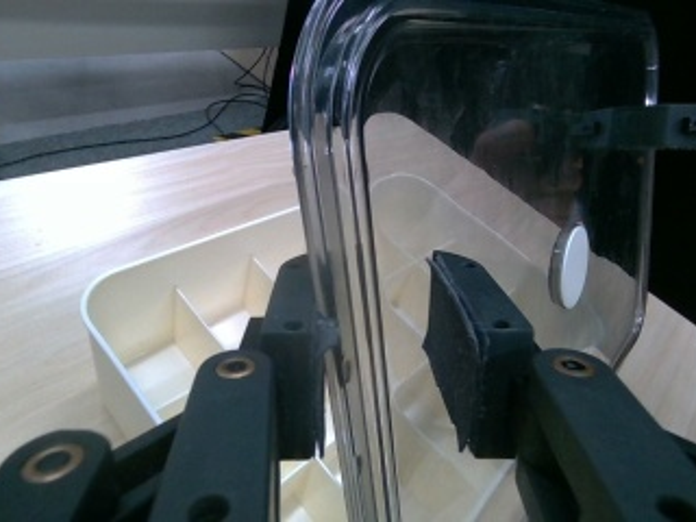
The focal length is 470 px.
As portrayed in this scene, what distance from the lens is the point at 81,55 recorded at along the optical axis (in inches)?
51.35

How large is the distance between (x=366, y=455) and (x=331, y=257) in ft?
0.131

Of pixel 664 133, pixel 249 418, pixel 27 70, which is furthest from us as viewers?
pixel 27 70

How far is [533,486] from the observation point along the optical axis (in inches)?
2.70

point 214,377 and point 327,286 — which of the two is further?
point 327,286

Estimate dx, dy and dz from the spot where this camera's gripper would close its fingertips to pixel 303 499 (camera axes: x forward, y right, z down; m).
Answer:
(0.139, -0.030, 0.121)

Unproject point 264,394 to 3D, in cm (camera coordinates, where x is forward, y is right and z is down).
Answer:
(6.5, -1.2, 1.8)

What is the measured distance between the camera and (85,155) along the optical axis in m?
1.412

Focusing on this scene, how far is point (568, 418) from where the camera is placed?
0.061 m

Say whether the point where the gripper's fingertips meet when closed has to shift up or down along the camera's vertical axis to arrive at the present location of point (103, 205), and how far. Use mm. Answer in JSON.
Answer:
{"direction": "up", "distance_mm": 52}

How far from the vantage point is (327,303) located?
0.090m

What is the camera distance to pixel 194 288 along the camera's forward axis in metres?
0.288

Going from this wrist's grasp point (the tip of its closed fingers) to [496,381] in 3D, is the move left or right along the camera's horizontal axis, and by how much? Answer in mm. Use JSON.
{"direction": "right", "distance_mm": 18}

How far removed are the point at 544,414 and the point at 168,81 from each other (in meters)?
1.930

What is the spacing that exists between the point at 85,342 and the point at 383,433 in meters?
0.257

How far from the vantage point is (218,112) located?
185.4cm

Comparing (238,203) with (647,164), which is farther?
(238,203)

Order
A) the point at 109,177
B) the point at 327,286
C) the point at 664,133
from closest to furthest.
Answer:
1. the point at 327,286
2. the point at 664,133
3. the point at 109,177

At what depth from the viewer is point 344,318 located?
9.1 cm

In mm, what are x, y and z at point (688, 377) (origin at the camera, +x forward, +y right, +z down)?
(464, 329, 113)

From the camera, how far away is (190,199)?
41.3 cm

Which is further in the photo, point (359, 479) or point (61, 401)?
point (61, 401)

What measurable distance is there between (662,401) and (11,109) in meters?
1.740

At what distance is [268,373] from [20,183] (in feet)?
1.284

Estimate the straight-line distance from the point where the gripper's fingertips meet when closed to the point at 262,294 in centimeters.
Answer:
21.6

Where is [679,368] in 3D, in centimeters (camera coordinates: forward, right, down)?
(47.0, 32.5, 10.6)

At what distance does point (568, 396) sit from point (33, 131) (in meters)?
1.727
